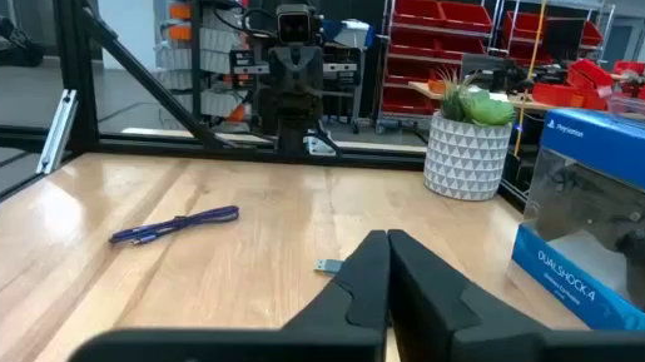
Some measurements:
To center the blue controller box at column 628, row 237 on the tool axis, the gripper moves 237mm to the right and 116mm down.
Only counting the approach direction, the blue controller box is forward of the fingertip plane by 213mm.
